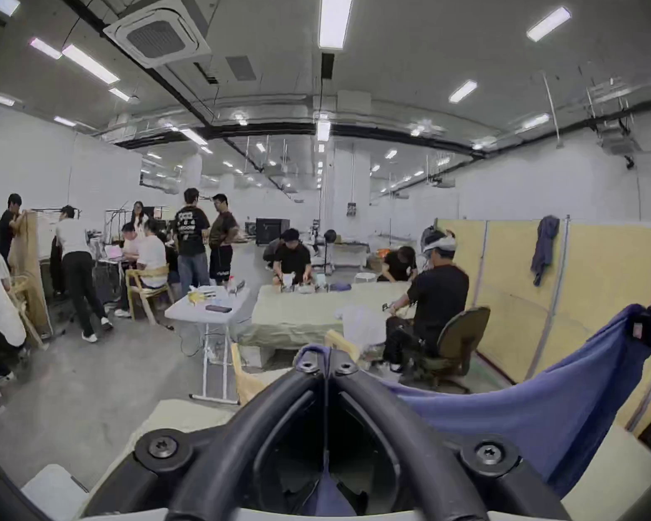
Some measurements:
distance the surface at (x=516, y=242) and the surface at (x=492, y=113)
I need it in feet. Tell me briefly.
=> Somewhere around 21.7 feet.
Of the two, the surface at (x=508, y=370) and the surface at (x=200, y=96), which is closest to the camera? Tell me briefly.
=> Going with the surface at (x=508, y=370).
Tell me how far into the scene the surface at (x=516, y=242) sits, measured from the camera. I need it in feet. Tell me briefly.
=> 5.3 feet from the camera.
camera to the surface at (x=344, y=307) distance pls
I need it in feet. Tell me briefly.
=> The depth is 7.0 feet.
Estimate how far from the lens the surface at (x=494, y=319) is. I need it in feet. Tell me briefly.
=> Somewhere near 5.9 feet.
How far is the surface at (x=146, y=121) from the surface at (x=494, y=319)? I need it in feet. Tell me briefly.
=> Roughly 29.6 feet in a straight line.
